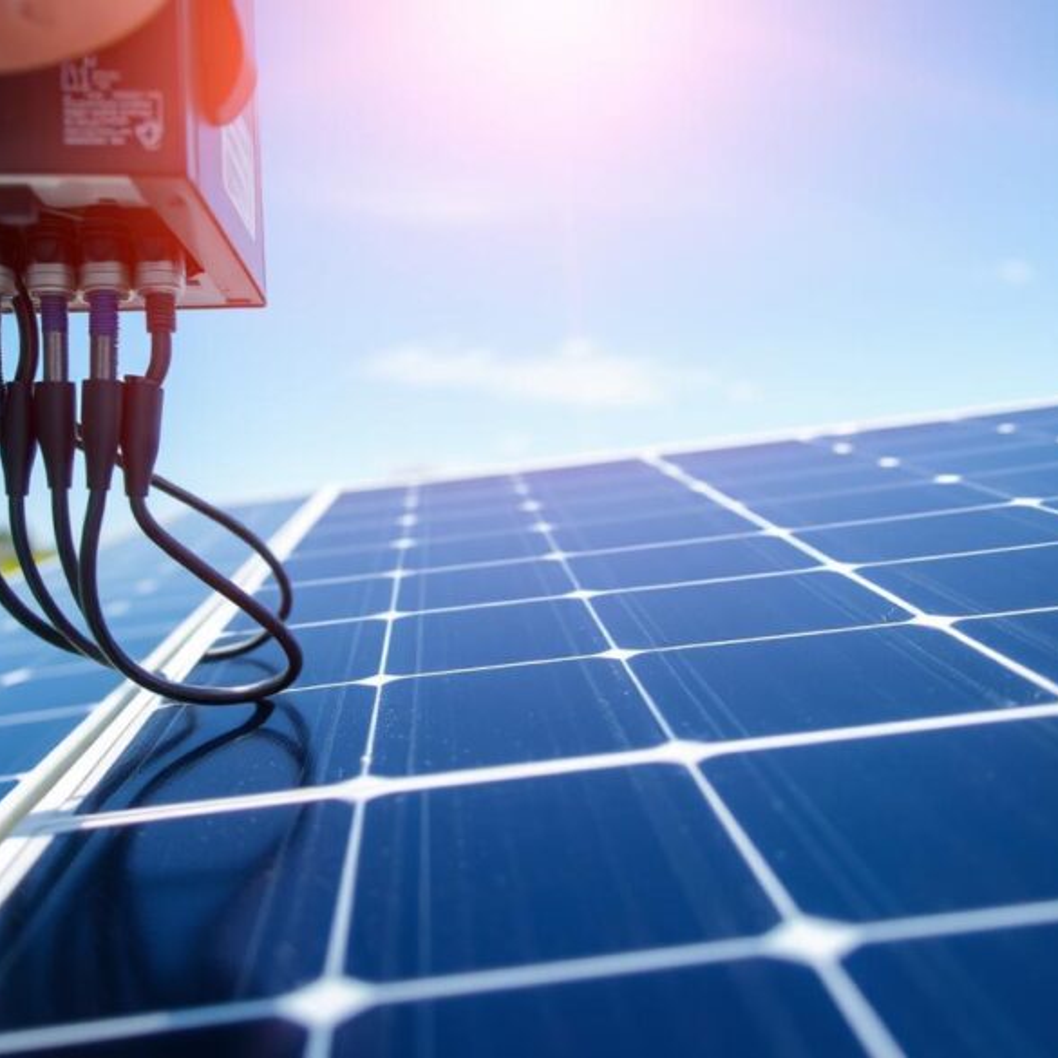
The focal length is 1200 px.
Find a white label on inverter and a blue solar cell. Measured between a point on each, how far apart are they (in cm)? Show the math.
White label on inverter: pixel (241, 169), depth ≈ 41.1 cm
Blue solar cell: pixel (993, 820), depth ≈ 31.0 cm
Difference in the image plane ≈ 30.0 cm
Depth difference = 41.1 − 31.0 = 10.1 cm
Straight-line distance = √(difference in the image plane² + depth difference²) = √(30.0² + 10.1²) = 31.7 cm
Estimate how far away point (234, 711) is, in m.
0.444
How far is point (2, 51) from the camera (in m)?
0.277
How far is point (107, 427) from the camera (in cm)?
38.4
